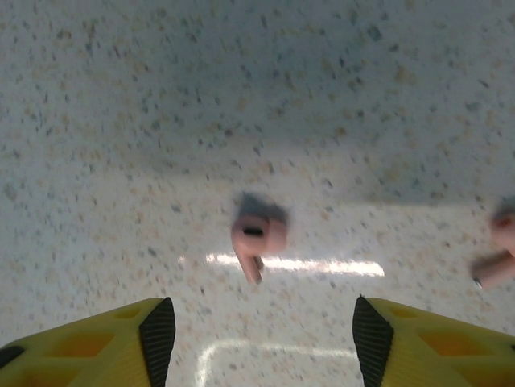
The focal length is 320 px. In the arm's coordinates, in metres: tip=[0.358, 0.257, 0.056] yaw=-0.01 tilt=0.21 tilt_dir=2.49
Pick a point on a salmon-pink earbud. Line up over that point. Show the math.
Salmon-pink earbud: at (257, 236)
Spot straight below the gripper: (278, 253)
Gap right in the image ≈ -0.007 m
Gap up in the image ≈ 0.011 m
Image right, in the arm's axes = (cos(yaw), sin(yaw)) = (cos(-0.01), sin(-0.01)) = (1.000, -0.010)
Image up, in the arm's axes = (-sin(yaw), cos(yaw)) = (0.010, 1.000)
Move = gap right × image right + gap up × image up = -0.007 × (1.000, -0.010) + 0.011 × (0.010, 1.000) = (-0.007, 0.011) m
Goal = tip + move = (0.358, 0.257) + (-0.007, 0.011) = (0.351, 0.268) m
Length of the move = √((-0.007)² + 0.011²) = 0.013 m
Lined up before moving (within 0.02 m)? 0.013 < 0.02, so yes
